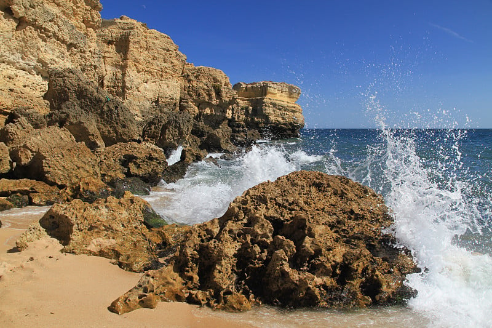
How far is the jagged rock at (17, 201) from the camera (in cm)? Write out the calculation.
Endpoints: (6, 199), (28, 199)
Real size ≈ 37.5 cm
Size in the image = 28 - 6 = 22 px
Focal length ≈ 300 px
Distance from the camera = focal length · real size / size in the image = 300 · 37.5 / 22 = 511.4 cm
